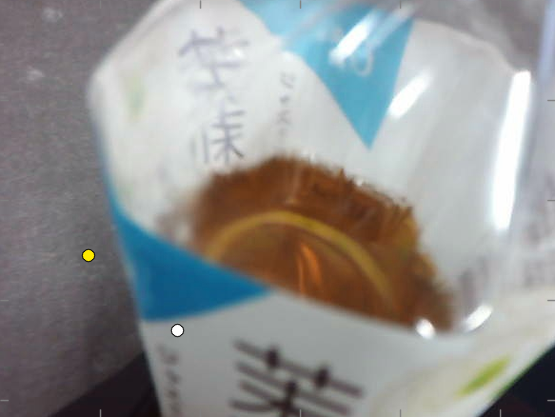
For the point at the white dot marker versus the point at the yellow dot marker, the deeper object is the point at the yellow dot marker.
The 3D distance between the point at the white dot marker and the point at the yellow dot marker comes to 148 mm.
